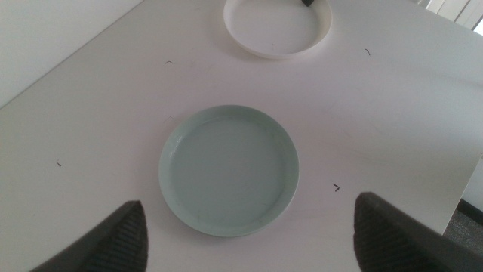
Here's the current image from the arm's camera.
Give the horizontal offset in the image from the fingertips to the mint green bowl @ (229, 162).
2.2 centimeters to the left
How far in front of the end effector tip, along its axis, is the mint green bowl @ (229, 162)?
34.0 centimeters
